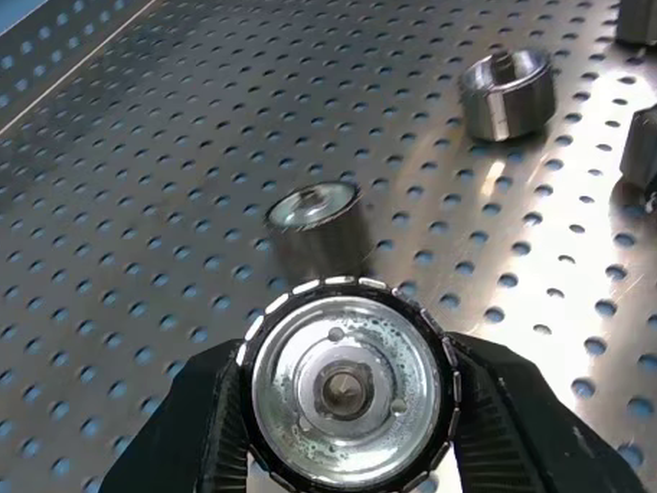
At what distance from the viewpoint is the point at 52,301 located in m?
0.242

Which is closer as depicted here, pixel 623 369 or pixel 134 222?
pixel 623 369

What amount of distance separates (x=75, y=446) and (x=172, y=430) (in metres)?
0.147

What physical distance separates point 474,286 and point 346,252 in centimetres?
4.8

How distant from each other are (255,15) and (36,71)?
0.148 meters

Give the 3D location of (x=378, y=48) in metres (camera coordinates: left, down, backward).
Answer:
(-0.028, -0.112, -0.331)

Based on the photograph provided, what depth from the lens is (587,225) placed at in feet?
0.727

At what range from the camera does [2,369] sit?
222mm

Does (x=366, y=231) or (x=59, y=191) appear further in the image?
(x=59, y=191)

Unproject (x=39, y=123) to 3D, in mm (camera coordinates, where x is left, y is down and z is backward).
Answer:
(178, -77, -343)

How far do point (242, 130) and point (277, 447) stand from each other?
0.762 feet

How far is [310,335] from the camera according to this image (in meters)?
0.098

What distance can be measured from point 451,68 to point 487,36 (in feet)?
0.111

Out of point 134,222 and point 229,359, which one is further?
point 134,222

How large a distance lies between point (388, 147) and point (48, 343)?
0.174m

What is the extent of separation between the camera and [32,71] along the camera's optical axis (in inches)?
14.03

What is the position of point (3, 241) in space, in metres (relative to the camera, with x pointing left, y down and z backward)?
(0.163, -0.003, -0.275)

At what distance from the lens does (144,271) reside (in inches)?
9.62

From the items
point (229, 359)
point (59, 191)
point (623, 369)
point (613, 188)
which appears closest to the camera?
point (229, 359)

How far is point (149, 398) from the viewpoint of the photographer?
0.203 metres

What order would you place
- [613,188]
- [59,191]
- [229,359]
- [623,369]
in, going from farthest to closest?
[59,191] → [613,188] → [623,369] → [229,359]

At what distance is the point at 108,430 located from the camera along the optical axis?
19.6 centimetres

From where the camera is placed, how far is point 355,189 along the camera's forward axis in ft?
0.713
